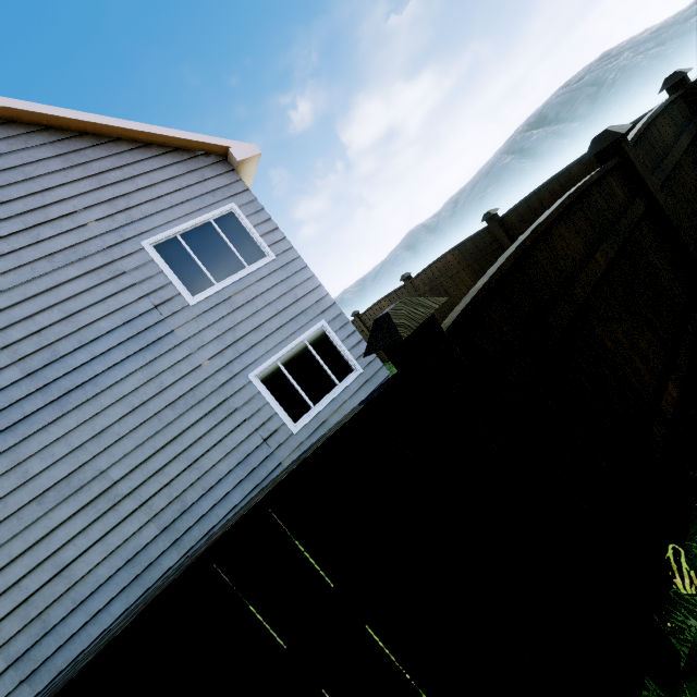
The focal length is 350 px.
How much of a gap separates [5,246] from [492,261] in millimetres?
8838

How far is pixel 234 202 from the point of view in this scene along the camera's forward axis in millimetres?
7168

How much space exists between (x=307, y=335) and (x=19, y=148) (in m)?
5.63

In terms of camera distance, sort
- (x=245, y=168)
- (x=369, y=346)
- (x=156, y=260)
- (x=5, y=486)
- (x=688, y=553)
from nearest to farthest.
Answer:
(x=369, y=346) < (x=688, y=553) < (x=5, y=486) < (x=156, y=260) < (x=245, y=168)

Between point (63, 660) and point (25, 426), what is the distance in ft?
10.1

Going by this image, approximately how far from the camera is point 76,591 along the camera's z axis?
471 cm

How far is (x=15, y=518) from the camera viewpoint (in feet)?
15.2

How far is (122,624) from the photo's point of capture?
3.00 ft

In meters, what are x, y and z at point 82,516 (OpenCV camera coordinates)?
(-3.76, 2.38, 4.93)

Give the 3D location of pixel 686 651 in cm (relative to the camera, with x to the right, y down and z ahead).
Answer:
(168, 151, 174)

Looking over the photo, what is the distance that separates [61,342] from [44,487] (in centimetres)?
208

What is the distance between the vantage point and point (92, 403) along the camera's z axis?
5.30 meters

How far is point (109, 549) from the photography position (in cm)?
496

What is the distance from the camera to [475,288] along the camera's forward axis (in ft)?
6.20

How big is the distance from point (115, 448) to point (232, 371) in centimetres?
207

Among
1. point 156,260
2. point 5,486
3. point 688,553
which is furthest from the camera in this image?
point 156,260

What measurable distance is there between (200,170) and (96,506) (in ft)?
20.5

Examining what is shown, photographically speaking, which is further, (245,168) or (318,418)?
(245,168)

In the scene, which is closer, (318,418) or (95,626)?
(95,626)

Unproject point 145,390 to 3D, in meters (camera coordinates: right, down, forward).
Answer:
(-3.29, 0.68, 5.64)

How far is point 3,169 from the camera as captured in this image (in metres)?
5.53

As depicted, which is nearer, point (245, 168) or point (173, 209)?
point (173, 209)

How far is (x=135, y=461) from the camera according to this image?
5.35m
